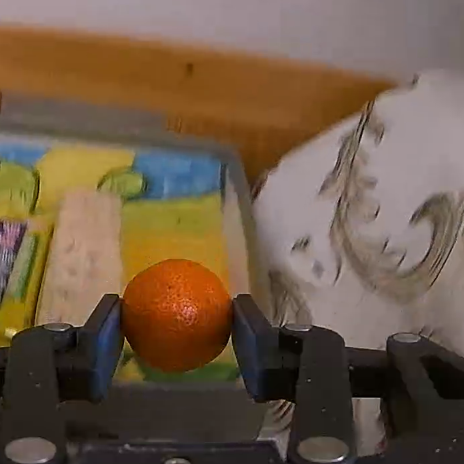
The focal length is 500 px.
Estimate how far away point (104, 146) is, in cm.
38.6
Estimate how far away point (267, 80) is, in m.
0.375
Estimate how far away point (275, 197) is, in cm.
29.8
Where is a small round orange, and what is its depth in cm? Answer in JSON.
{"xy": [175, 314], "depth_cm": 12.7}
